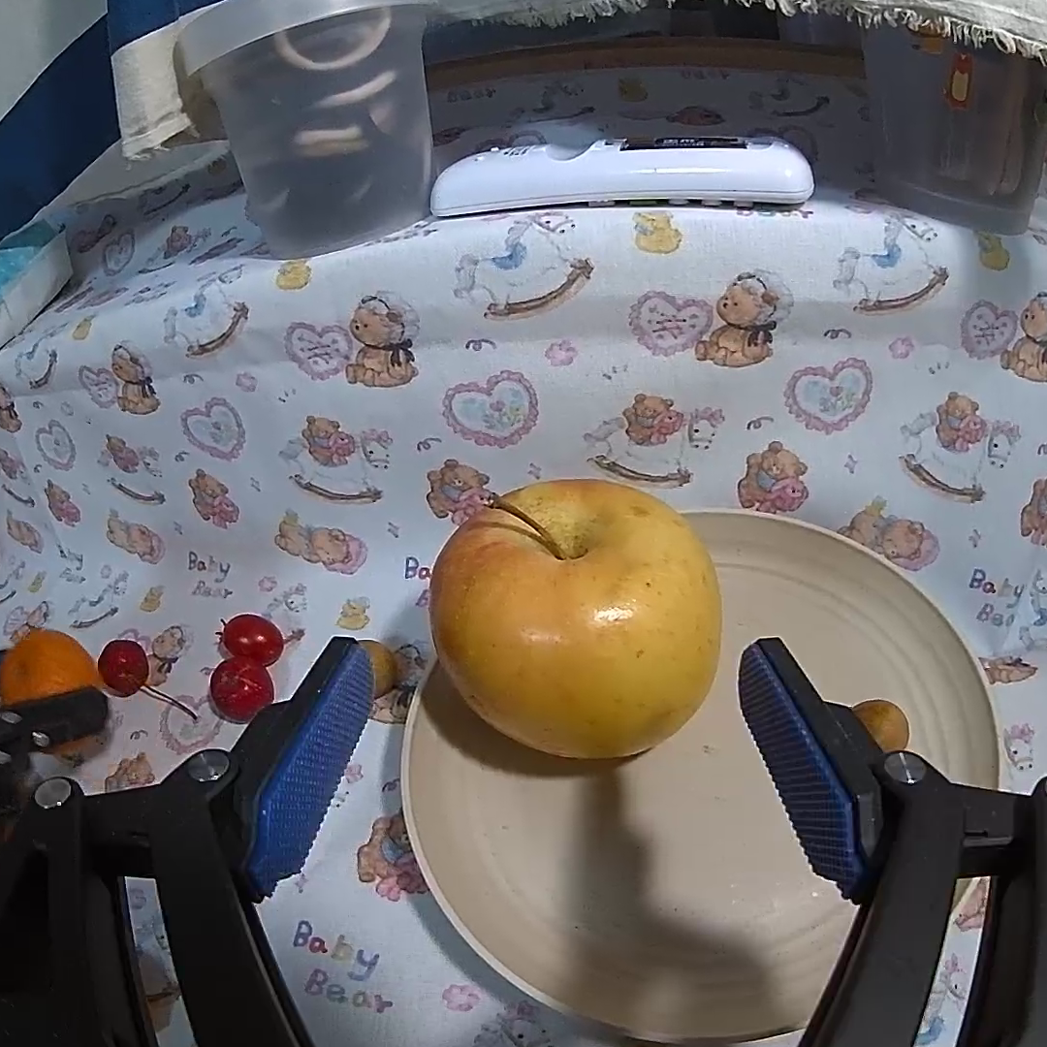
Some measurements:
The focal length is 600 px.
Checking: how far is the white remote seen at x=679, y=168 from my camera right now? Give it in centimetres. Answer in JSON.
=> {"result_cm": 17.7}
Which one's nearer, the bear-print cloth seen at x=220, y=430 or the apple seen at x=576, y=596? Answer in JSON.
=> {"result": "apple"}
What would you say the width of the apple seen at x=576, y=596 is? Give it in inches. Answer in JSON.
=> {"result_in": 3.2}
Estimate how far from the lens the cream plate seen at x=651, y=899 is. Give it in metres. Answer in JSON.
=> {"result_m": 0.144}
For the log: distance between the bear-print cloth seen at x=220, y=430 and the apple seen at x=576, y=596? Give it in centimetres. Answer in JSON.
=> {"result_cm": 18.8}
